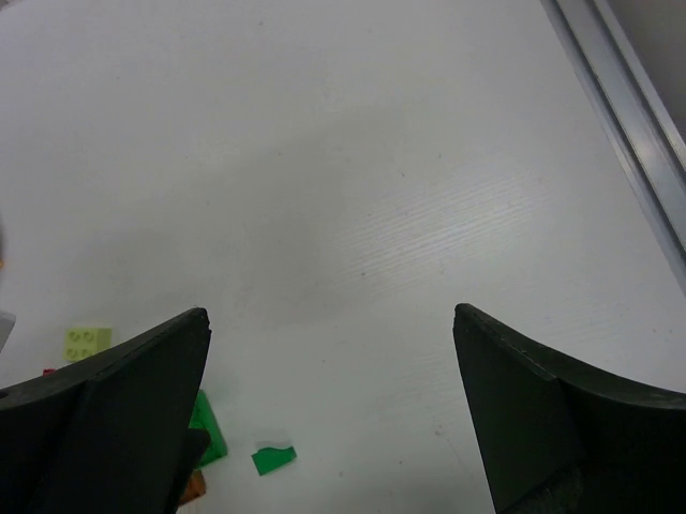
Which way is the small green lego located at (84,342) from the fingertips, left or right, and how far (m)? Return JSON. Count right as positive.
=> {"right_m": -0.243}
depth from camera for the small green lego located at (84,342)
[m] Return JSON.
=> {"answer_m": 0.400}
